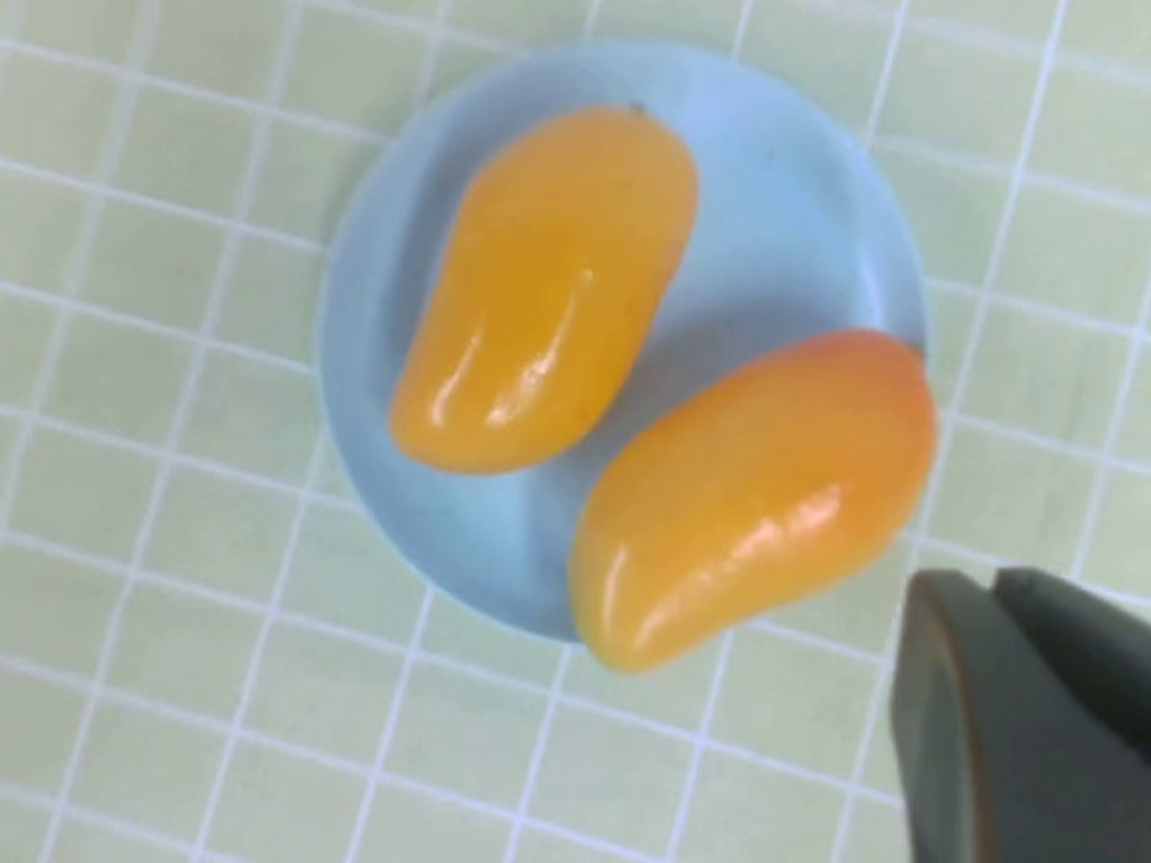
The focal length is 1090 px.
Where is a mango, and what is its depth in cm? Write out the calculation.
Location: (768, 486)
Endpoints: (568, 575), (933, 408)
Span in the image = sqrt((933 - 568)**2 + (575 - 408)**2) = 401 px
Physical span ~ 11.4 cm
Depth = focal length * physical span / span in the image = 1090 * 11.4 / 401 = 31.0 cm
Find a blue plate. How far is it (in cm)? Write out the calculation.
Location: (801, 250)
Endpoints: (358, 492), (818, 109)
Span in the image = sqrt((818 - 358)**2 + (492 - 109)**2) = 599 px
Physical span ~ 19.5 cm
Depth = focal length * physical span / span in the image = 1090 * 19.5 / 599 = 35.5 cm
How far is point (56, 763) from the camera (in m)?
0.37
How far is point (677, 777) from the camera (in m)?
0.35
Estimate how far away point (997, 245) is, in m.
0.36
